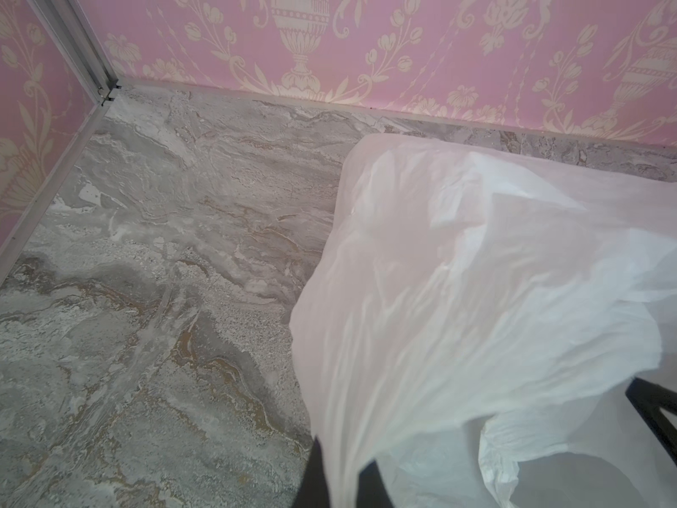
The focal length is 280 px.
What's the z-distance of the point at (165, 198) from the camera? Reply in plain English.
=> Its depth is about 14.1 inches.
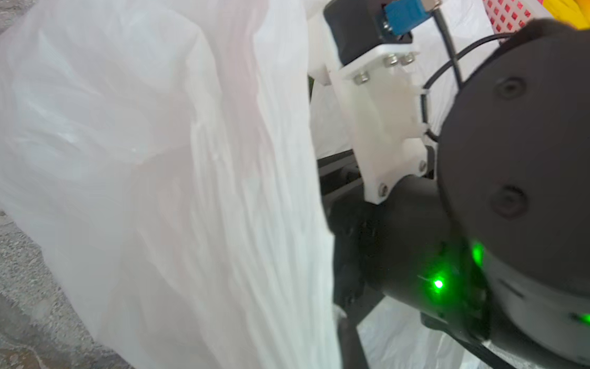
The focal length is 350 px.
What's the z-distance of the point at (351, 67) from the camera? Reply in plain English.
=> Its depth is about 4.7 inches.
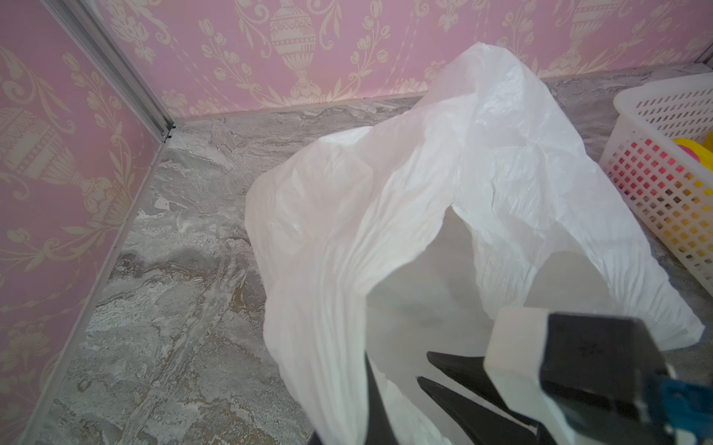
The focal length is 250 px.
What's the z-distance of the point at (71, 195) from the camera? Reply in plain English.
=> Its depth is about 14.8 inches.
